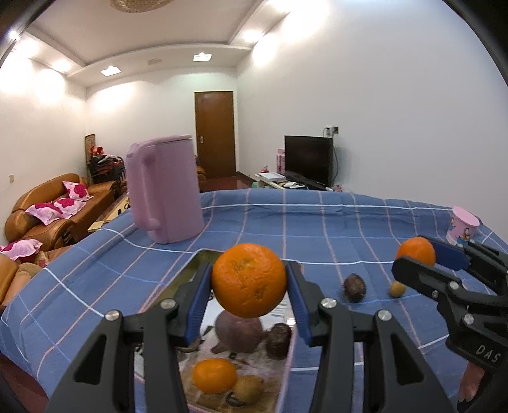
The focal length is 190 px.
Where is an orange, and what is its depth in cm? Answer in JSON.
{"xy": [249, 280], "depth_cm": 9.8}
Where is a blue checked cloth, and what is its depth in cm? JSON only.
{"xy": [317, 229], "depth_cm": 40.2}
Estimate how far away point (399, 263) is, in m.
0.096
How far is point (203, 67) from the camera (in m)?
3.325
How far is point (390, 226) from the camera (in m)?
0.380
